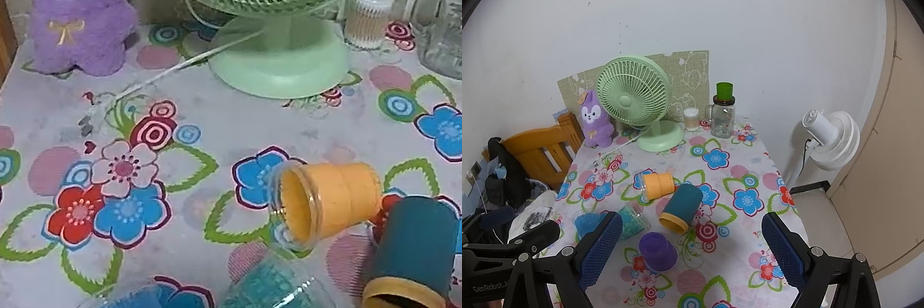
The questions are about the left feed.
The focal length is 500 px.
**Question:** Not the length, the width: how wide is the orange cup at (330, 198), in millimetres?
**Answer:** That'd be about 62 millimetres.

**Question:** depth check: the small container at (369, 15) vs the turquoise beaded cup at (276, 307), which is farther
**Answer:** The more distant is the small container.

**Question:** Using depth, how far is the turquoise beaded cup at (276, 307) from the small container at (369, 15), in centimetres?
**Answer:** It's about 42.1 centimetres.

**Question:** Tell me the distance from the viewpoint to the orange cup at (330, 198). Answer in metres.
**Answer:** About 0.401 metres from the camera.

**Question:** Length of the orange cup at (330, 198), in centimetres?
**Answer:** 9.6 centimetres or so.

